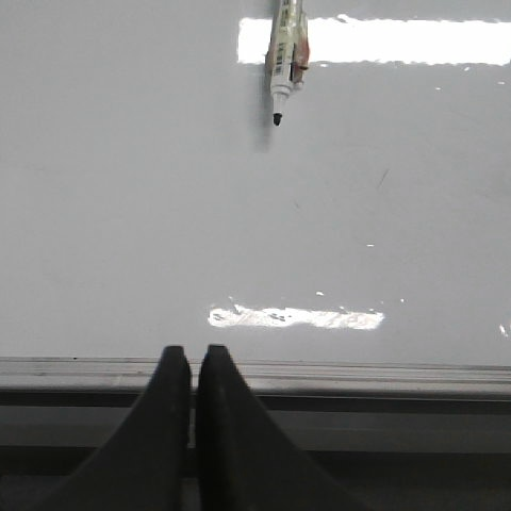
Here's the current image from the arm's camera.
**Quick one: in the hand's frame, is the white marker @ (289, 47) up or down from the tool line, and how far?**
65 mm up

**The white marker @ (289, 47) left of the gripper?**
no

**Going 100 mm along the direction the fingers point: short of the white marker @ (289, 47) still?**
yes

